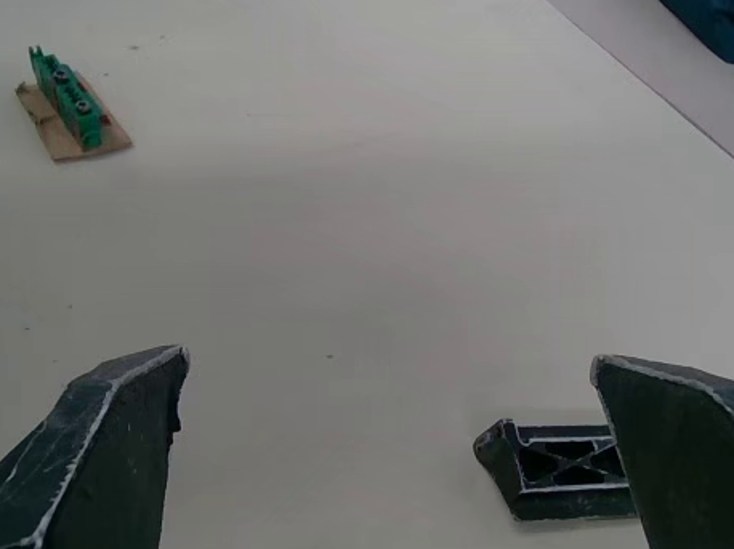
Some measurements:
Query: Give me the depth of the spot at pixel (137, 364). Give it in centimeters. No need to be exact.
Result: 9 centimetres
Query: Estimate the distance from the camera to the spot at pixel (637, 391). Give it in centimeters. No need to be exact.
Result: 9 centimetres
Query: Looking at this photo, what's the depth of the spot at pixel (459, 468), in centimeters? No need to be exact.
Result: 18 centimetres
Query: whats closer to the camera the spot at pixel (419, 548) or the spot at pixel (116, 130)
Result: The spot at pixel (419, 548)
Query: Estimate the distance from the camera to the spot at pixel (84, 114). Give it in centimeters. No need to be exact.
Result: 23 centimetres
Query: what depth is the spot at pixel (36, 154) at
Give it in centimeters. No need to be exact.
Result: 23 centimetres
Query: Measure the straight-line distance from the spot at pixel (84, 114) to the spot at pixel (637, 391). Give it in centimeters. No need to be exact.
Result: 22 centimetres
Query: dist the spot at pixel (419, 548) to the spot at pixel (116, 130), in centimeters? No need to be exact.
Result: 19 centimetres
